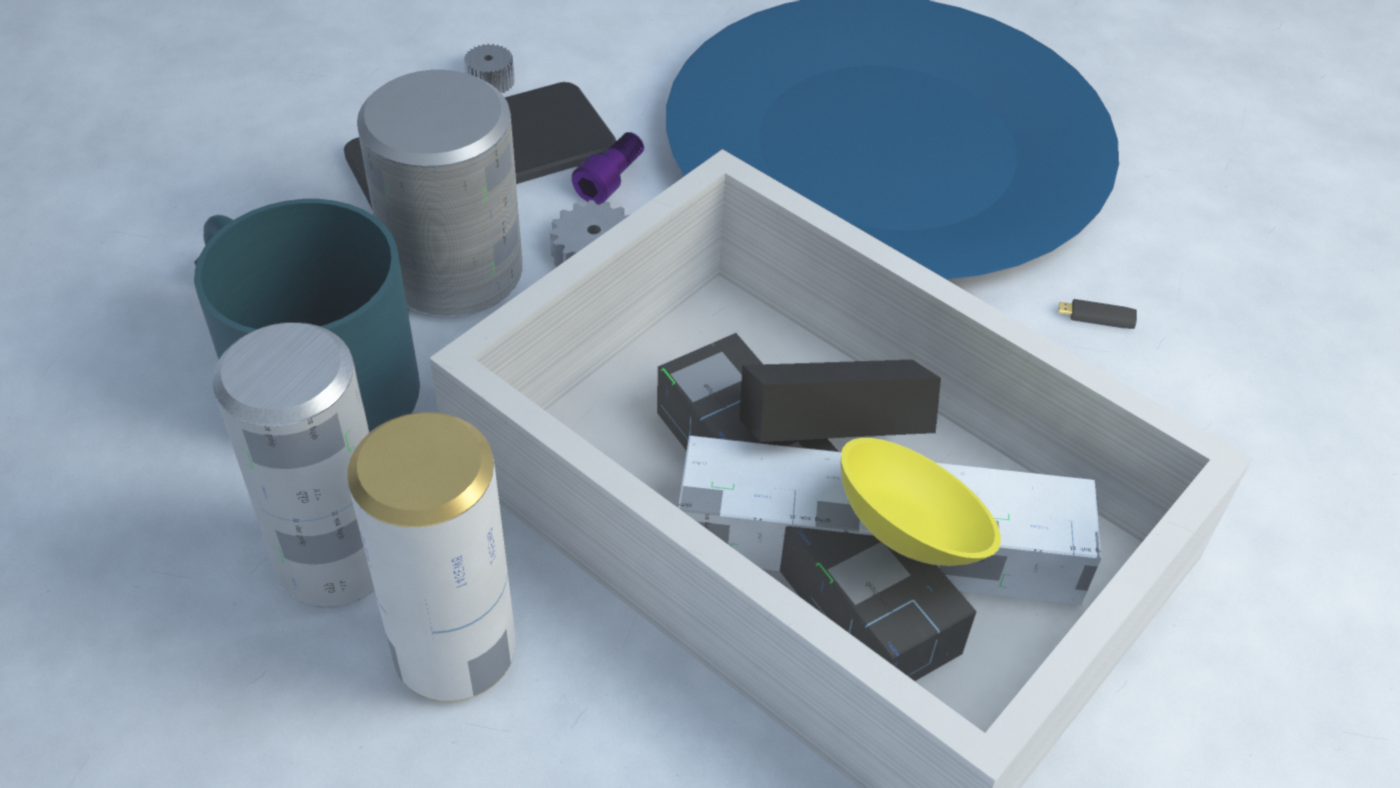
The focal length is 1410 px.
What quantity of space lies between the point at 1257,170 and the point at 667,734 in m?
0.516

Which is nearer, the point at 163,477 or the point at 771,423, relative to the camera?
the point at 771,423

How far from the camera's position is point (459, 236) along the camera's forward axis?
70.3cm

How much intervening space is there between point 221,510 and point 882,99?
0.466m

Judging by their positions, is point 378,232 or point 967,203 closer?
point 378,232

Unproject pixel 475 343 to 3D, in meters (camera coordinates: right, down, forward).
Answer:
(-0.101, -0.023, 0.635)

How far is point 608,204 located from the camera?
787 millimetres

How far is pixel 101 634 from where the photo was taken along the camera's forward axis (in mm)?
616

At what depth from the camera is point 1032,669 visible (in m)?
0.617

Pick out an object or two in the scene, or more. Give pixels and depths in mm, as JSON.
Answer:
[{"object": "block", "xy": [838, 399], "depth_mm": 633}]

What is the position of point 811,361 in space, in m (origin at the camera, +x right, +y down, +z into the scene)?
(0.058, -0.017, 0.733)

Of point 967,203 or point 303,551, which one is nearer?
point 303,551

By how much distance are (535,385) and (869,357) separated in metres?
0.172

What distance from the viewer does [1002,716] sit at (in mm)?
521

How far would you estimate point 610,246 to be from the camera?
26.77 inches

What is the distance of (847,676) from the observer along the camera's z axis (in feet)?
1.753

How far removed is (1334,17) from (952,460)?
0.501 m

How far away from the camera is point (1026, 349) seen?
0.644 metres
